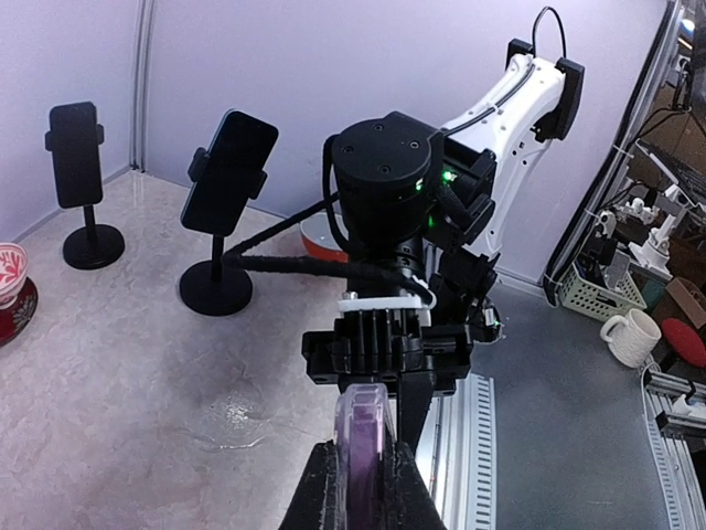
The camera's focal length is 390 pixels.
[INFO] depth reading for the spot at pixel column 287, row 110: 735 mm
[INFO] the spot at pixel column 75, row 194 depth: 444 mm
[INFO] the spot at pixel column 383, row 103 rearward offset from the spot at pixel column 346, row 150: 477 mm
